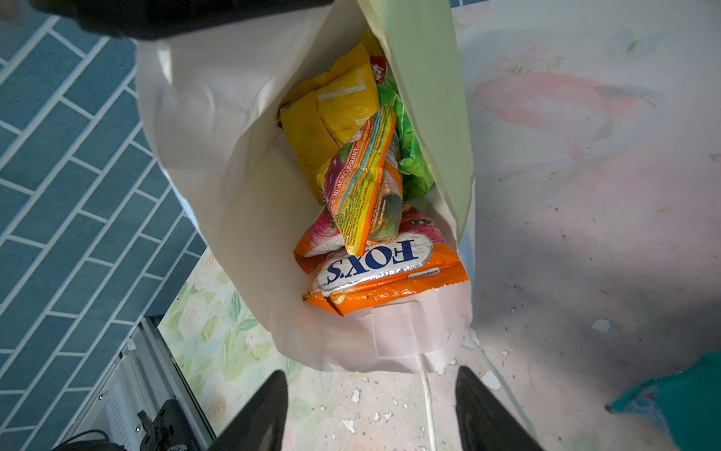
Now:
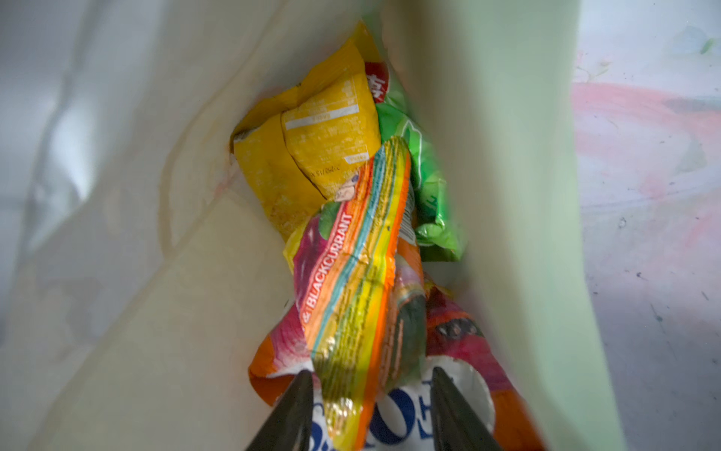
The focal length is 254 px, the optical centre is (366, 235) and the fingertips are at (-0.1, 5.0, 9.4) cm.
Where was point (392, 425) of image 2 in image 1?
[378, 260]
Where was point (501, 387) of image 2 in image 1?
[438, 242]
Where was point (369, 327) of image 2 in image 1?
[366, 199]
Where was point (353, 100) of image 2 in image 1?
[362, 81]
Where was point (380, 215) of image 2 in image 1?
[375, 148]
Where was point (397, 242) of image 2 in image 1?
[384, 160]
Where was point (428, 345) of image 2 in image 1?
[401, 225]
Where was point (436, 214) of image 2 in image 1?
[410, 152]
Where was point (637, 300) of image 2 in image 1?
[552, 226]
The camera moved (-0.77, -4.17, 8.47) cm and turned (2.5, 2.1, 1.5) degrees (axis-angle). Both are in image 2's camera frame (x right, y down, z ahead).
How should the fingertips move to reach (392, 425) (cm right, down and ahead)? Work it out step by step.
In image 1: (378, 260)
Lens distortion: small
With the camera's turn undone = (378, 260) rotated by (-2.5, -2.1, -1.5) degrees = (370, 271)
Shift in y = 271 - 425 = -154 px
Pixels from centre = 271 - 235 = 36 px
Depth = (focal length * move down - pixels from centre * move ahead) / shift = (254 * (-4.17) - 36 * 8.47) / (-154) = (-1059.18 - 304.92) / (-154) = -1364.1 / (-154) = 8.9 cm
Right of the camera ≈ 0.9 cm
Down from the camera ≈ 6.1 cm
From the fingertips = (right, down, depth) - fingertips = (0.9, 6.1, 8.9) - (-0.1, 5.0, 9.4) = (1.0, 1.1, -0.5) cm
Between the fingers? yes
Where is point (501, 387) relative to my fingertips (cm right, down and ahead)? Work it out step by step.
In image 1: (438, 242)
Lens distortion: small
With the camera's turn undone = (438, 242) rotated by (-2.5, -2.1, -1.5) degrees = (428, 251)
Shift in y = 251 - 387 = -136 px
Pixels from centre = 251 - 235 = 16 px
Depth = (focal length * move down - pixels from centre * move ahead) / shift = (254 * (-4.17) - 16 * 8.47) / (-136) = (-1059.18 - 135.52) / (-136) = -1194.7 / (-136) = 8.8 cm
Right of the camera ≈ 4.7 cm
Down from the camera ≈ 4.9 cm
From the fingertips = (right, down, depth) - fingertips = (4.7, 4.9, 8.8) - (-0.1, 5.0, 9.4) = (4.8, -0.1, -0.6) cm
Between the fingers? maybe
